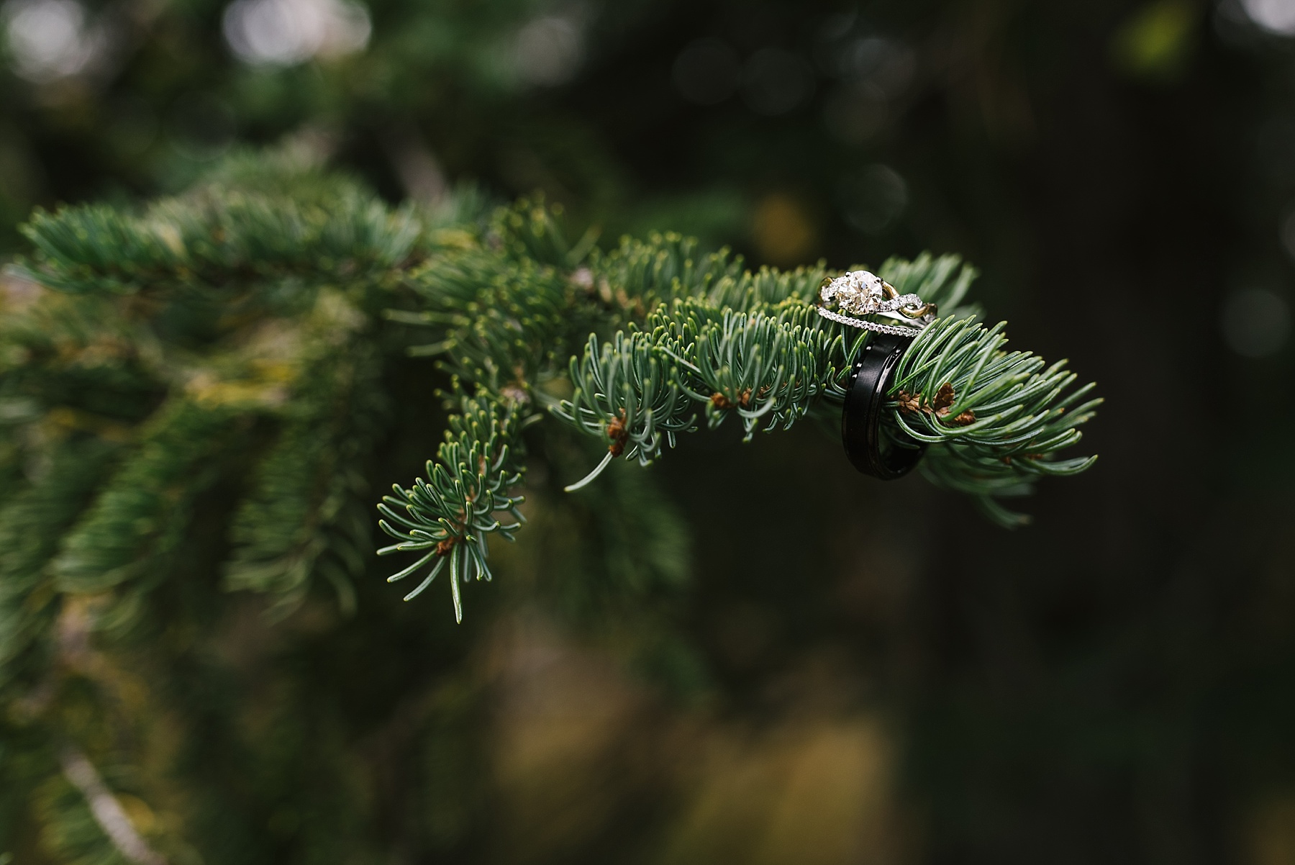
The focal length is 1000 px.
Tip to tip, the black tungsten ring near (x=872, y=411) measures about 2.2 centimetres.
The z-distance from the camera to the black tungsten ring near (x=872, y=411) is 15.0 centimetres.
